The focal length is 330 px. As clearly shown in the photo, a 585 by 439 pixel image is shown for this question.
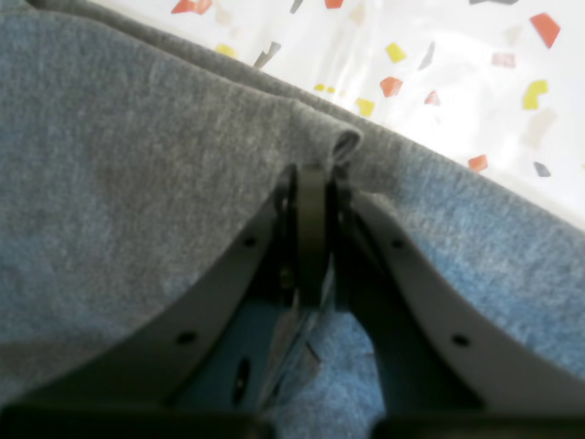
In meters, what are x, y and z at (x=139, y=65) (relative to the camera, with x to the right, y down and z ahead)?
(-0.068, -0.069, 0.155)

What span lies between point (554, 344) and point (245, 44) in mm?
182

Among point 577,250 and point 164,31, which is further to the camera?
point 164,31

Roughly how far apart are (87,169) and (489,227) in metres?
0.181

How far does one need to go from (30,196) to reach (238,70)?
0.122 m

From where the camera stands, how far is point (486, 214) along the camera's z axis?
0.412 ft

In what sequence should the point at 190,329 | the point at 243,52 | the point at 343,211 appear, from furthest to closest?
1. the point at 243,52
2. the point at 343,211
3. the point at 190,329

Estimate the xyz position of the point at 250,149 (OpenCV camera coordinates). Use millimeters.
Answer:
(-18, -30, 144)

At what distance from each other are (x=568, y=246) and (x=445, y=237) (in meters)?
0.047

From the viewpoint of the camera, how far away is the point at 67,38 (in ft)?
0.529

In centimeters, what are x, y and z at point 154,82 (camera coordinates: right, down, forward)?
(-6.1, -6.1, 15.4)

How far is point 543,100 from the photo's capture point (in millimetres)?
128

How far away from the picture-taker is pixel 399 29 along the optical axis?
0.139 meters

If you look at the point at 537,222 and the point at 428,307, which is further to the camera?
the point at 537,222

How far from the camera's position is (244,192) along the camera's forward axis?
0.477 feet

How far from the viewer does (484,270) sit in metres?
0.127

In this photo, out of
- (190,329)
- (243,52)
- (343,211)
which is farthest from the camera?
(243,52)

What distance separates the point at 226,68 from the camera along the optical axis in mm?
151

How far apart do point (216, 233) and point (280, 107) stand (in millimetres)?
61

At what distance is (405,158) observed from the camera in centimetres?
13.3

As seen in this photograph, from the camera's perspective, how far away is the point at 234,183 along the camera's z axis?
0.480ft

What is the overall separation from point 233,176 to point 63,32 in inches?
4.16
